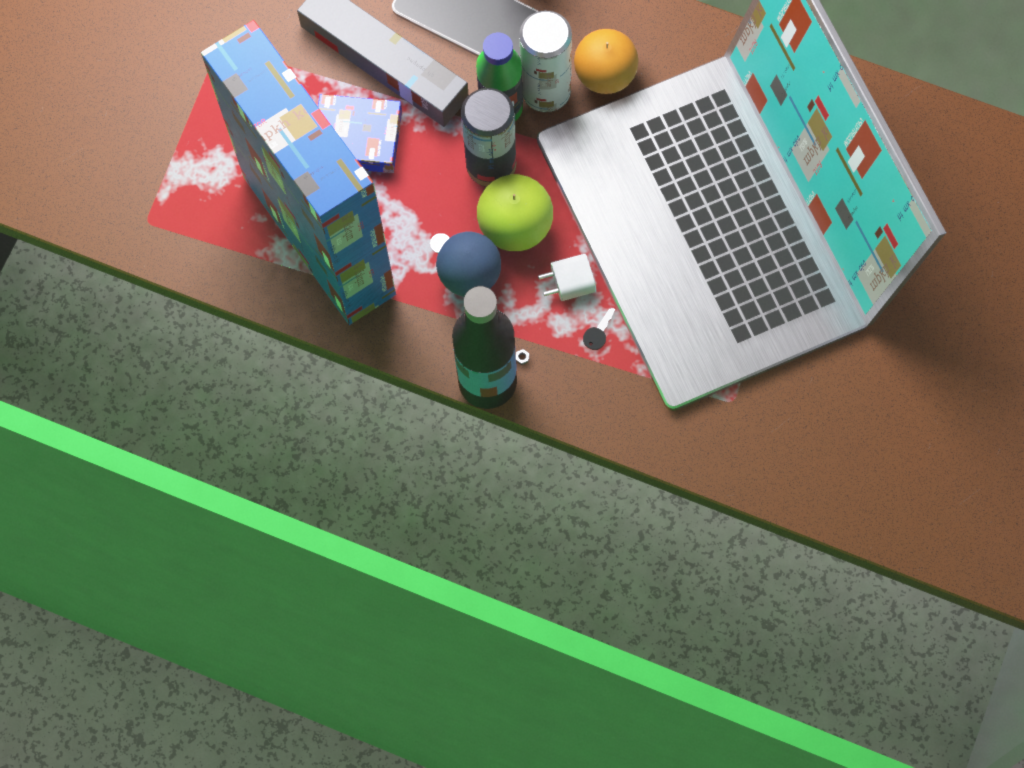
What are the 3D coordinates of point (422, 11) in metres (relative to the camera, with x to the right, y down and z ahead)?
(-0.097, -0.402, 2.281)

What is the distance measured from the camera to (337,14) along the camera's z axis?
224.7 cm

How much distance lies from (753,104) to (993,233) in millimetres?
284

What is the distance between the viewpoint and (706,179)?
2207 millimetres

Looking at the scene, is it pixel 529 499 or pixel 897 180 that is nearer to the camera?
pixel 897 180

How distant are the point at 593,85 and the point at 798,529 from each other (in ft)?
1.683

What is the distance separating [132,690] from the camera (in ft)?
9.613

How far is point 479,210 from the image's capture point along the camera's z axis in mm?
2160

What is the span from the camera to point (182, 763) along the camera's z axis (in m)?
2.897

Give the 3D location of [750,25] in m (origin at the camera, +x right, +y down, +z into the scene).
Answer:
(0.246, -0.369, 2.178)

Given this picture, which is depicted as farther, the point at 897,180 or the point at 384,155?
the point at 384,155

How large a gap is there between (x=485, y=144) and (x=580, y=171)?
0.138 meters

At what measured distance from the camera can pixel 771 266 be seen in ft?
7.138

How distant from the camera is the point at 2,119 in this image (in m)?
2.259

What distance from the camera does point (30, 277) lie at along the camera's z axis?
3.125 m

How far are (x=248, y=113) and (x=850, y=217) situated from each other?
61.1 cm

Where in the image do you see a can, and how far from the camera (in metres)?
(546,60), 2.131 metres

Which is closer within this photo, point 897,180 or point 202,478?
point 897,180
